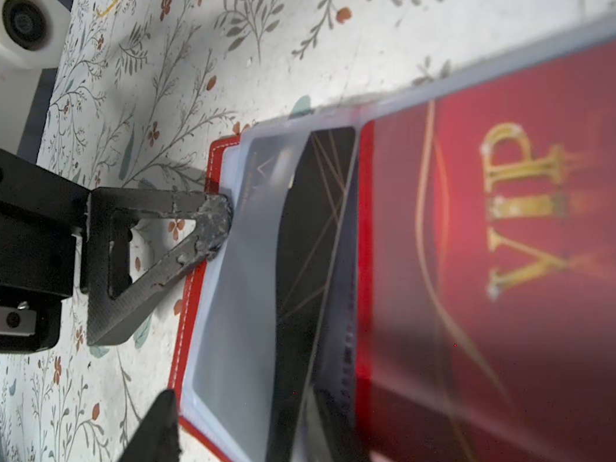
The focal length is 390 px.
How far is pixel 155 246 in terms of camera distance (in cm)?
19.3

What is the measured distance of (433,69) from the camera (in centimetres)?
10.3

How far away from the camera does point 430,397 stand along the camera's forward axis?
8.3 cm

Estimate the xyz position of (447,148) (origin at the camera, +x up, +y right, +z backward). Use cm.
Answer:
(1.6, 2.7, -8.3)

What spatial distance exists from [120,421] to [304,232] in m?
0.154

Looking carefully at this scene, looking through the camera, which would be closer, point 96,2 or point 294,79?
point 294,79

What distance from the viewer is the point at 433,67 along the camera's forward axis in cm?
10.3

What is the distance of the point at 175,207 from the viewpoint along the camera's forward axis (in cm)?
15.0

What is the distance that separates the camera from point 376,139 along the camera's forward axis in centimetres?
9.7

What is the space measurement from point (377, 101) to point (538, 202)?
5.4 centimetres

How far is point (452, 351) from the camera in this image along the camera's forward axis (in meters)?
0.081

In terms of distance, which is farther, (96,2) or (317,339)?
(96,2)

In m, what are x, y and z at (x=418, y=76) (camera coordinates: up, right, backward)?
(0.038, 0.028, -0.105)

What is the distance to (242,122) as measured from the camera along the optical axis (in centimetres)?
15.5

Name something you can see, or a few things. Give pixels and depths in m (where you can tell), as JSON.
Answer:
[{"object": "black card", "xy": [312, 270], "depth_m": 0.108}, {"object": "floppy sleeve", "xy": [239, 307]}]

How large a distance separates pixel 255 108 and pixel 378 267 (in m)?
0.085

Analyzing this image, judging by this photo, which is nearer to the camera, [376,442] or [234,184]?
[376,442]

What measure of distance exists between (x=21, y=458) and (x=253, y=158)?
0.331 metres
